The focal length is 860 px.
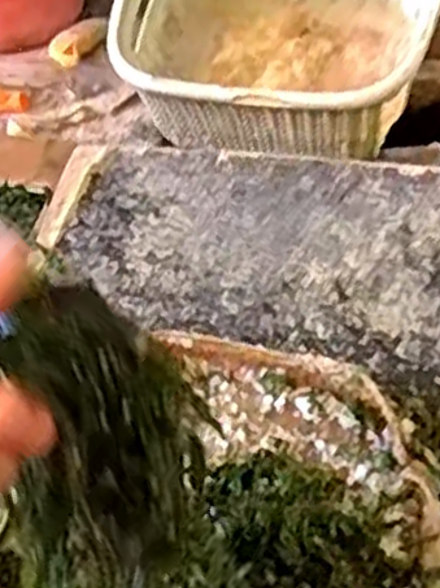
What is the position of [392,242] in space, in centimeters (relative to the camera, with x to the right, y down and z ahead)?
(10.9, -3.1, 58.4)

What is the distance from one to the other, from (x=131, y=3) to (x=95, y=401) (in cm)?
55.2

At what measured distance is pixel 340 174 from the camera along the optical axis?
0.624 metres

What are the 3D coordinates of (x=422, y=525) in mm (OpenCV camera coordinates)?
(106, 122, 455)

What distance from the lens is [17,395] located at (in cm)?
23.1

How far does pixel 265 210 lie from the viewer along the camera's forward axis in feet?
2.018

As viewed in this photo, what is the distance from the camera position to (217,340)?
1.748ft

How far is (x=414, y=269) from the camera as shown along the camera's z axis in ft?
1.869

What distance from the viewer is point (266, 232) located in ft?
1.981

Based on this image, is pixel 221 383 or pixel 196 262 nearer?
pixel 221 383

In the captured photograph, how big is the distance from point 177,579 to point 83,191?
35.3 centimetres

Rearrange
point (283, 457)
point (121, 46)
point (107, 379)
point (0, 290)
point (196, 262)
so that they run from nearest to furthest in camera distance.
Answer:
1. point (0, 290)
2. point (107, 379)
3. point (283, 457)
4. point (196, 262)
5. point (121, 46)

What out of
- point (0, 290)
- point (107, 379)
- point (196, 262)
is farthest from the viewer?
point (196, 262)

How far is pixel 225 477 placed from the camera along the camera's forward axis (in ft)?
1.579

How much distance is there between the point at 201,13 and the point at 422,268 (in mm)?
405

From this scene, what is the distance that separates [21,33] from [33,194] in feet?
0.968

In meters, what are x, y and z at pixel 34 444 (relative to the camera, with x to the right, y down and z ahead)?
(-0.052, 0.042, 0.238)

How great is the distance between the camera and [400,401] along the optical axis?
50.9cm

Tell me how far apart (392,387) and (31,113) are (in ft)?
1.595

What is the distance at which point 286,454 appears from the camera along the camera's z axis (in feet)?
1.616

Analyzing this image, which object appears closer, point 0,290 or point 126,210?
point 0,290

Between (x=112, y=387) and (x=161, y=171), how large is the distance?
40.5 centimetres
